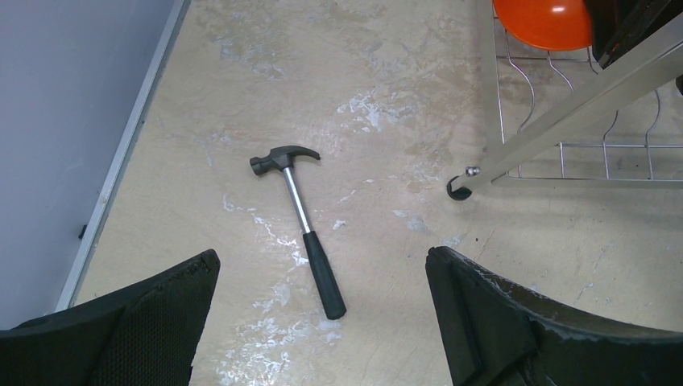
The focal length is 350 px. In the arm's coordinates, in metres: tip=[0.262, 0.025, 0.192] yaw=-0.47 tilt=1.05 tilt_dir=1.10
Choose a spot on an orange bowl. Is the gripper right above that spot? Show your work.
Orange bowl: at (548, 23)
Going straight down, the gripper lands at: (336, 264)
Gap right in the picture ~ 0.179 m
Gap up in the picture ~ 0.197 m
Picture right, in the arm's axes = (cos(yaw), sin(yaw)) = (cos(-0.47), sin(-0.47)) = (0.892, -0.453)
Picture up, in the arm's axes = (-sin(yaw), cos(yaw)) = (0.453, 0.892)
Move = gap right * picture right + gap up * picture up = 0.179 * (0.892, -0.453) + 0.197 * (0.453, 0.892) = (0.249, 0.095) m
Goal = tip + move = (0.262, 0.025) + (0.249, 0.095) = (0.511, 0.120) m
Length of the move = sqrt(0.249**2 + 0.095**2) = 0.267 m
Lined up (within 0.02 m)? 0.267 >= 0.02, so no
